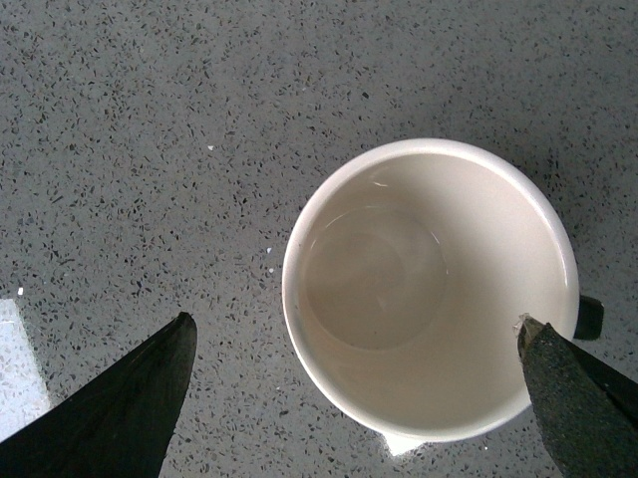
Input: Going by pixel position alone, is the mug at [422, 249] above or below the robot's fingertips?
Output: above
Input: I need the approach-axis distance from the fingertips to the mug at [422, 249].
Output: 9.9 cm
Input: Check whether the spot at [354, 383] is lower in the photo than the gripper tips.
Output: yes
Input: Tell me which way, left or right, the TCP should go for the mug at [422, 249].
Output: right
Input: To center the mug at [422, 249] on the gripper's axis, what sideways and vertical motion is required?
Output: right: 4.5 cm, then down: 3.5 cm
